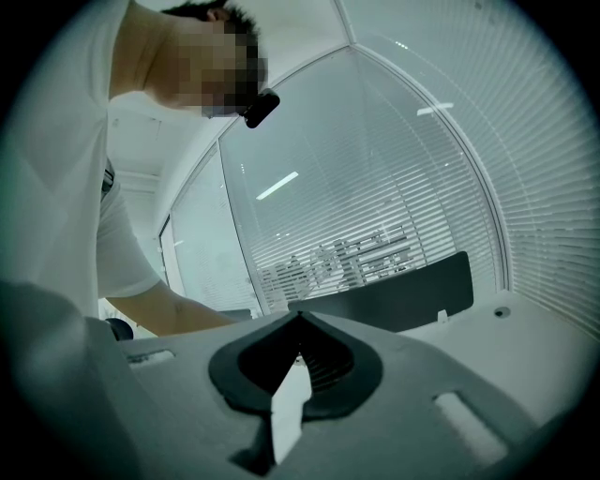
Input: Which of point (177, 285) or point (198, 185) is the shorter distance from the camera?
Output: Point (198, 185)
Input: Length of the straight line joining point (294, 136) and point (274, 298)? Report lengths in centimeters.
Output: ~86.6 centimetres
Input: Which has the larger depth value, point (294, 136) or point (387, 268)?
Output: Point (294, 136)
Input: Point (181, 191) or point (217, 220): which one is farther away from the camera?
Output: Point (181, 191)
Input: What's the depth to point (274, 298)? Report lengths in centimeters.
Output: ~73.0 centimetres
